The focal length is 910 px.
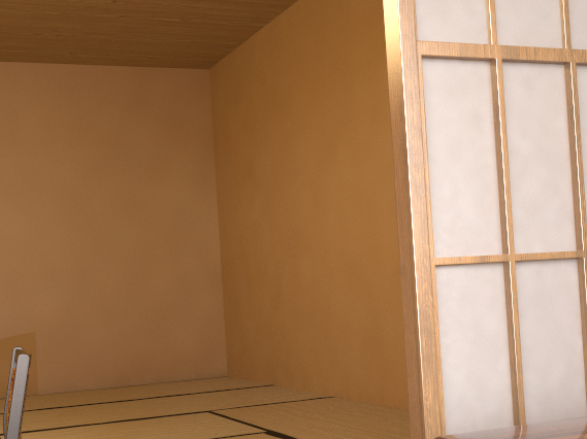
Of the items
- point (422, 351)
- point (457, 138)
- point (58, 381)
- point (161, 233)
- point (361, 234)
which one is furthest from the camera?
point (161, 233)

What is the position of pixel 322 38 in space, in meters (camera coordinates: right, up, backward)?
(0.17, 1.09, -5.58)

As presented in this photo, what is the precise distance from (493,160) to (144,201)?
192 inches

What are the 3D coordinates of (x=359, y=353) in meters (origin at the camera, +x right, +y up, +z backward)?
(0.38, -0.78, -5.24)

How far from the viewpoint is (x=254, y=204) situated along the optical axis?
668cm

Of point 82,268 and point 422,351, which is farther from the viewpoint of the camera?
point 82,268

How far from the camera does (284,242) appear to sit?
620cm

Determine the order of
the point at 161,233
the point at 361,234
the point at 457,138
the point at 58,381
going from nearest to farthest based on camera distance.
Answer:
the point at 457,138 → the point at 361,234 → the point at 58,381 → the point at 161,233

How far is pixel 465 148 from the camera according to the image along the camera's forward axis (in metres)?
2.78

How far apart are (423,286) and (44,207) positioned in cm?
600

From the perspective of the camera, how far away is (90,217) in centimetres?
700

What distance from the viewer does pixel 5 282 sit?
6701 millimetres

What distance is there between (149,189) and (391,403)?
310 cm

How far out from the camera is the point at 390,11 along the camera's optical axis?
1.28 meters

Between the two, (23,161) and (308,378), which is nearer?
(308,378)

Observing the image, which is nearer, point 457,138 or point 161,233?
point 457,138

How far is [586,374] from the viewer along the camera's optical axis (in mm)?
1356

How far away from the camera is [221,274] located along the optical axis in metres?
7.39

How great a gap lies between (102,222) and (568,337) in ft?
16.4

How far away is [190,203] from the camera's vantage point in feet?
24.1

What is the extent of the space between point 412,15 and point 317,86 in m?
4.43

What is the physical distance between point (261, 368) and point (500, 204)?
5.46 meters

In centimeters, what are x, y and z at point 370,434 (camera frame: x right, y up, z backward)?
(35, -97, -408)
